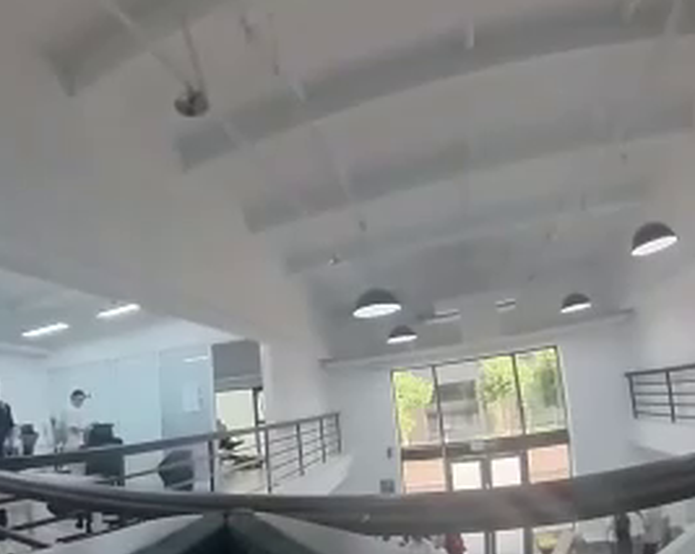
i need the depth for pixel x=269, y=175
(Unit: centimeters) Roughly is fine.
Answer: The depth is 412 cm.
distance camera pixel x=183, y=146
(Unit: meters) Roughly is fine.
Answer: 3.70 m or so.
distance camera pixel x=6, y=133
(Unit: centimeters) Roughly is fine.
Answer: Depth: 183 cm.
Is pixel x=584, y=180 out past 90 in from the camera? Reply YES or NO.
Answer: YES.
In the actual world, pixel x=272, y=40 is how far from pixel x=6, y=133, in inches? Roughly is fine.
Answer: 79 in
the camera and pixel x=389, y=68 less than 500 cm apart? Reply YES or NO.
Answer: YES.
